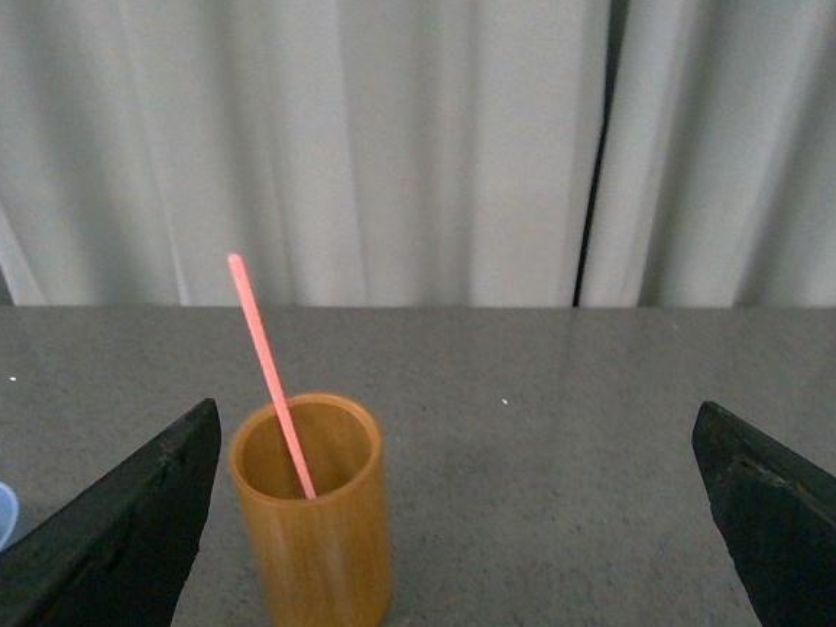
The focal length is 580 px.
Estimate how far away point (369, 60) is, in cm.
51.5
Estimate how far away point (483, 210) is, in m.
0.597
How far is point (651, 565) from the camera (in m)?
0.367
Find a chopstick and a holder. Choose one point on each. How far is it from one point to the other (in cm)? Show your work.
Chopstick: at (269, 374), depth ≈ 30.8 cm
Holder: at (314, 526), depth ≈ 26.1 cm
Gap across the image ≈ 6.9 cm
Depth gap = 30.8 - 26.1 = 4.7 cm
Straight-line distance = √(gap across the image² + depth gap²) = √(6.9² + 4.7²) = 8.3 cm
